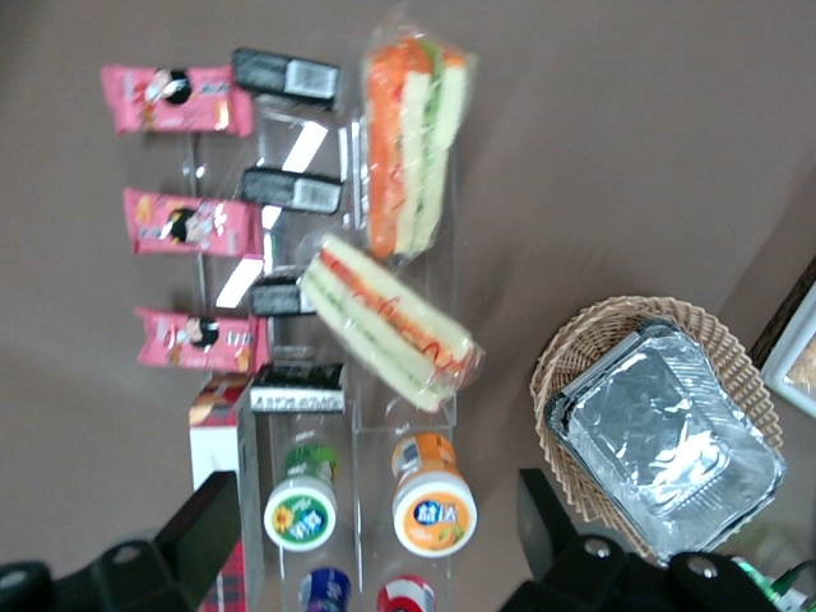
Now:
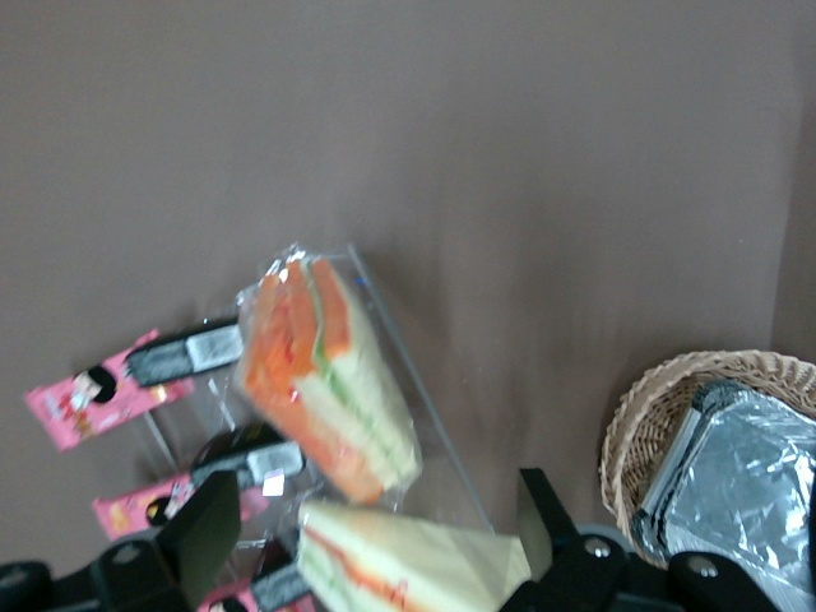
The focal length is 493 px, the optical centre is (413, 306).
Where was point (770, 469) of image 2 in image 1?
[667, 409]
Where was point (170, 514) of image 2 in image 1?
[189, 227]
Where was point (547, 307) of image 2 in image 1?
[557, 214]
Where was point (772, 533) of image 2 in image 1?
[644, 457]
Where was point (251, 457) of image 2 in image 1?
[299, 182]
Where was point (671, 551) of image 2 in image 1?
[569, 429]
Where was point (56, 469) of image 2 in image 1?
[90, 159]
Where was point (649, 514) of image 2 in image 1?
[566, 396]
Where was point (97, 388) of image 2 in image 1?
[173, 88]
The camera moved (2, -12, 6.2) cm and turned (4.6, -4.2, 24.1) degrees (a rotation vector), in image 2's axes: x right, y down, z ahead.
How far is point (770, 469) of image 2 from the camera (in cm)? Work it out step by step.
Match in image 1: (667, 409)
Lens distortion: small
With the camera's turn undone = (667, 409) rotated by (-4.6, 4.2, -24.1) degrees = (747, 327)
Parallax in y = 327 − 469 = -142 px
Pixels from centre = 327 − 306 = 21 px
Depth = (focal length × move down − pixels from centre × move ahead) / parallax = (493 × (-12) − 21 × 6.2) / (-142) = (-5916 − 130.2) / (-142) = -6046.2 / (-142) = 42.6 cm
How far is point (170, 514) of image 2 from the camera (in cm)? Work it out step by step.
Match in image 1: (189, 227)
Lens distortion: small
With the camera's turn undone = (189, 227) rotated by (-4.6, 4.2, -24.1) degrees = (227, 355)
Parallax in y = 355 − 514 = -159 px
Pixels from centre = 355 − 306 = 49 px
Depth = (focal length × move down − pixels from centre × move ahead) / parallax = (493 × (-12) − 49 × 6.2) / (-159) = (-5916 − 303.8) / (-159) = -6219.8 / (-159) = 39.1 cm
